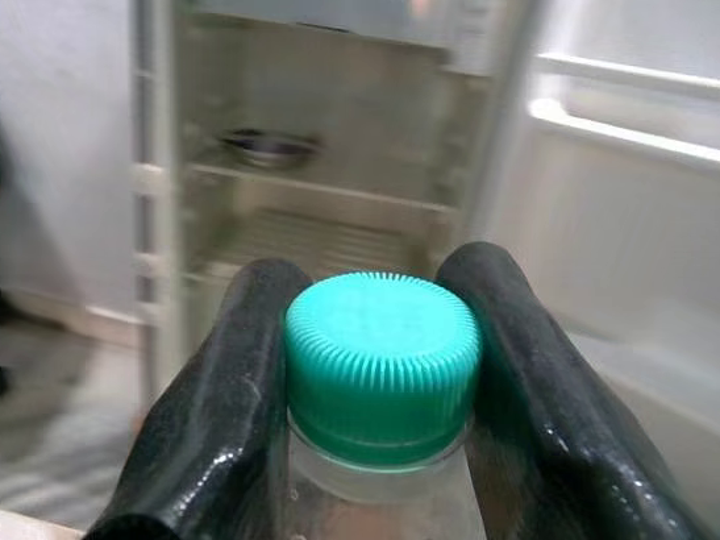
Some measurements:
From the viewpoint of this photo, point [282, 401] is 7 centimetres away.
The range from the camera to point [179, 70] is 66 centimetres.
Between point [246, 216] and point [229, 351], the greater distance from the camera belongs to point [246, 216].
